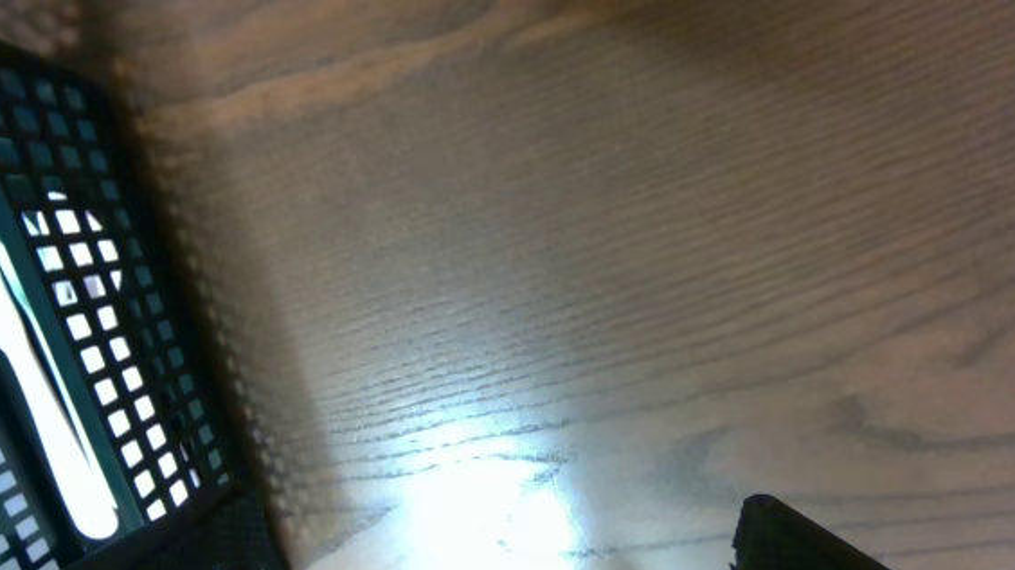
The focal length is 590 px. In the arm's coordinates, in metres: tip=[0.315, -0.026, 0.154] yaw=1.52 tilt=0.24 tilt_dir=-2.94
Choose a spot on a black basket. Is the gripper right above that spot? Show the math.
Black basket: at (26, 151)
Spot straight below the gripper: (520, 328)
Offset right in the image ≈ -0.167 m
Offset up in the image ≈ 0.071 m
Image right, in the arm's axes = (cos(yaw), sin(yaw)) = (cos(1.52), sin(1.52)) = (0.051, 0.999)
Image up, in the arm's axes = (-sin(yaw), cos(yaw)) = (-0.999, 0.051)
Move = offset right * image right + offset up * image up = -0.167 * (0.051, 0.999) + 0.071 * (-0.999, 0.051) = (-0.079, -0.163) m
Goal = tip + move = (0.315, -0.026) + (-0.079, -0.163) = (0.236, -0.189) m
Distance to move = sqrt((-0.079)^2 + (-0.163)^2) = 0.181 m
Lined up (within 0.02 m)? 0.181 >= 0.02, so no
